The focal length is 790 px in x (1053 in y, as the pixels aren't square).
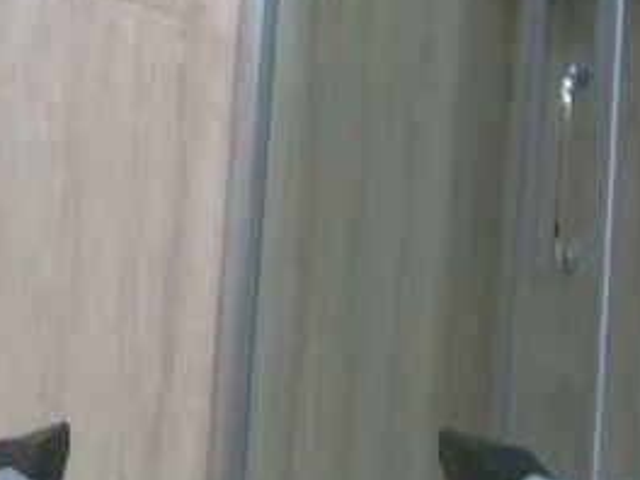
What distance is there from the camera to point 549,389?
2.649 ft

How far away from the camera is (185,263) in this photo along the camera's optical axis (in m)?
1.00

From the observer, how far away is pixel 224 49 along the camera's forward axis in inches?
40.30

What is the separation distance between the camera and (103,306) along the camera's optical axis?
2.977 feet

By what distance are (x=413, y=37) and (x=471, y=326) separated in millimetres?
250

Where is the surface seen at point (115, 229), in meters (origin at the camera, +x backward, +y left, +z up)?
(-0.910, 0.242, 0.010)

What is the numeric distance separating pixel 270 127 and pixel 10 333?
39.1 cm

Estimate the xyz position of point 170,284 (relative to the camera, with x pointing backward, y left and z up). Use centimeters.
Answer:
(-98.3, 18.9, -4.2)

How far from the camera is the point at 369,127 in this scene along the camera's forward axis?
94.2 centimetres

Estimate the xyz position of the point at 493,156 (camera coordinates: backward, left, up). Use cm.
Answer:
(-84.2, -17.5, 6.6)

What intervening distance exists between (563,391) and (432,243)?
17.4 centimetres

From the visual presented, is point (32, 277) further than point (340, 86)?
No

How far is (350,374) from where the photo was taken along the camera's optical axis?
94.7 centimetres

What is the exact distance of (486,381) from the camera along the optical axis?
83.9 cm

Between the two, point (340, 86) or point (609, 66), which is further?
point (340, 86)

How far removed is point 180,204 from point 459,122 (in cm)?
34.8

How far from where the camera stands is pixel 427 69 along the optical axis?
2.936 feet

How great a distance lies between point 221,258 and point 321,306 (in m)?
0.15

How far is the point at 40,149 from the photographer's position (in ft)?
2.71

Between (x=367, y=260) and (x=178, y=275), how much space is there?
23.9 cm

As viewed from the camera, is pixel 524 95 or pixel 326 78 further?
pixel 326 78
